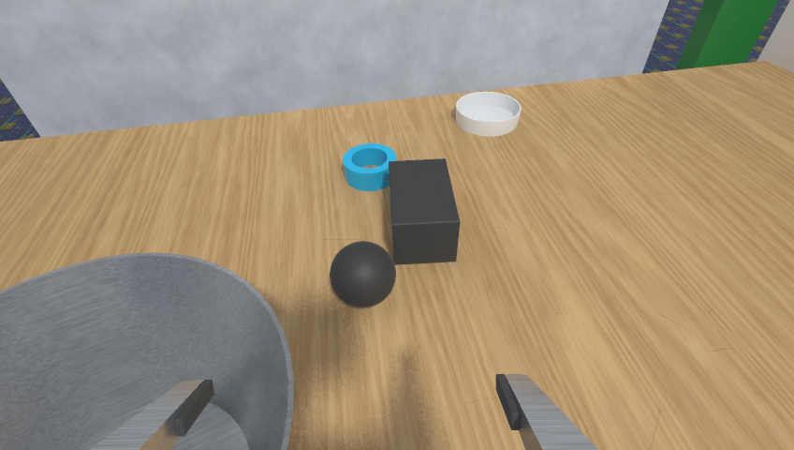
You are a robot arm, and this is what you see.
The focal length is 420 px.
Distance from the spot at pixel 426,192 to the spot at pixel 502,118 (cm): 20
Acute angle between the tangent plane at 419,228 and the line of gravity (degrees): 2
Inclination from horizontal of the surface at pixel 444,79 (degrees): 90
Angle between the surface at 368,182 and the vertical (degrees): 0
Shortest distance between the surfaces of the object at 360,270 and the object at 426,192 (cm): 1
